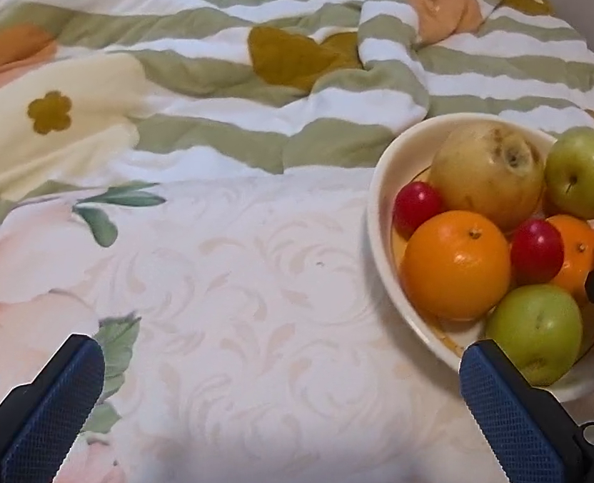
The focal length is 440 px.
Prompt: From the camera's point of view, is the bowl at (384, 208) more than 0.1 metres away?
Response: yes

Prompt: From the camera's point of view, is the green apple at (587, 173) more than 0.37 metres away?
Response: no

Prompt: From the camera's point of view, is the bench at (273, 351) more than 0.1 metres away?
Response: yes

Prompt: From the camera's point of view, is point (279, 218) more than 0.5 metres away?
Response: no

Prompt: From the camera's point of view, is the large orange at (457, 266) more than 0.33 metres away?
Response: no

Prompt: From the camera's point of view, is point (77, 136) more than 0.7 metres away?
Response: no

